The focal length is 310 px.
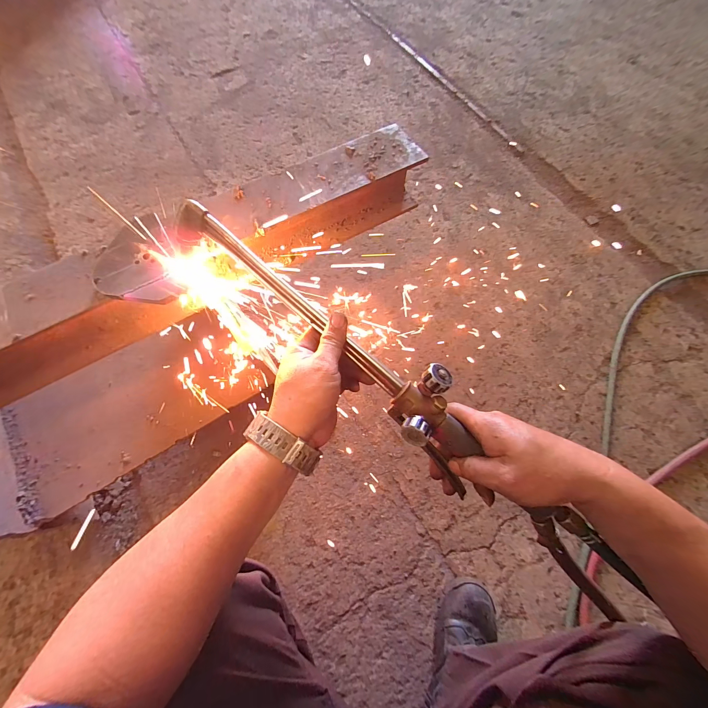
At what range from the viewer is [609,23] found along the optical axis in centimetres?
131.9

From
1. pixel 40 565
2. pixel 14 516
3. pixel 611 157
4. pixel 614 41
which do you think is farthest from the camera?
pixel 614 41

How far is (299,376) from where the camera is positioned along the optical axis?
276 millimetres

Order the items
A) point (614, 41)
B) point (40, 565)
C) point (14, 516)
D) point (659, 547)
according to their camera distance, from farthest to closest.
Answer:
1. point (614, 41)
2. point (40, 565)
3. point (14, 516)
4. point (659, 547)

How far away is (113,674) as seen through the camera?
20.2cm

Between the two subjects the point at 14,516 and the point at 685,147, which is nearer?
the point at 14,516

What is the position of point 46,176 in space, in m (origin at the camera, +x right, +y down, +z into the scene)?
(-0.976, -0.563, 0.975)

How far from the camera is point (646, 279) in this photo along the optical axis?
85.7 cm

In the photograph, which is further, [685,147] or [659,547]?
[685,147]

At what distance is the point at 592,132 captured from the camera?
1.087 metres

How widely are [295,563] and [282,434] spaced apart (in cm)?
51.9

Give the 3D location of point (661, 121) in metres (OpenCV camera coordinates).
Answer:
(1.130, -0.854, 1.127)

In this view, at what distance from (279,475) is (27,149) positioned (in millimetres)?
1472

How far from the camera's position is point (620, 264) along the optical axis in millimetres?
897

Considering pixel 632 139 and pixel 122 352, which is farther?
pixel 632 139

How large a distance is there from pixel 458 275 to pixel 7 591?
1249 millimetres

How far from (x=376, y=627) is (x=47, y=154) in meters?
1.630

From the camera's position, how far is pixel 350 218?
0.560 meters

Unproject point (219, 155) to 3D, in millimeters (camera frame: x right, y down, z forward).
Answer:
(-450, -661, 1024)

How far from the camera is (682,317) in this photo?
0.796 m

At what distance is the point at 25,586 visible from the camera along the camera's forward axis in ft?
2.059

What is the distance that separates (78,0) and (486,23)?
68.59 inches

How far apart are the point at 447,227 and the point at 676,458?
0.789 metres
